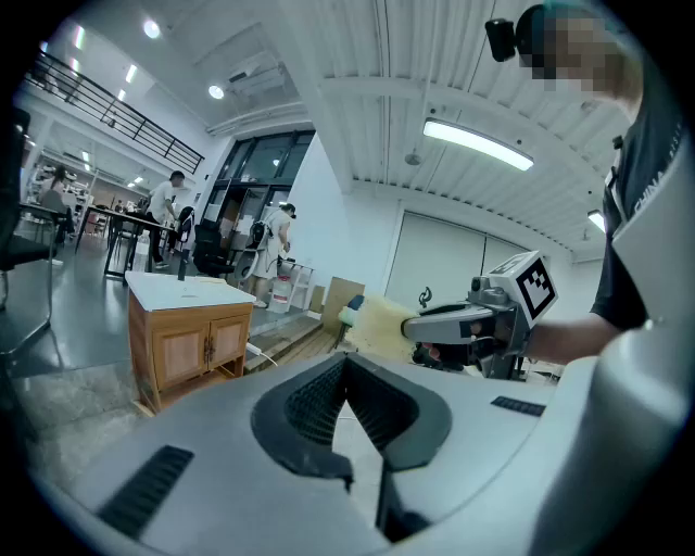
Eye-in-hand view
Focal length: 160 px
distance to the surface at [223, 167] minus distance to the sponge at [374, 321]:
404 cm.
which farther the surface at [407, 291] or the surface at [324, 152]:
The surface at [324, 152].
the surface at [337, 153] vs the surface at [349, 258] nearer:
The surface at [337, 153].
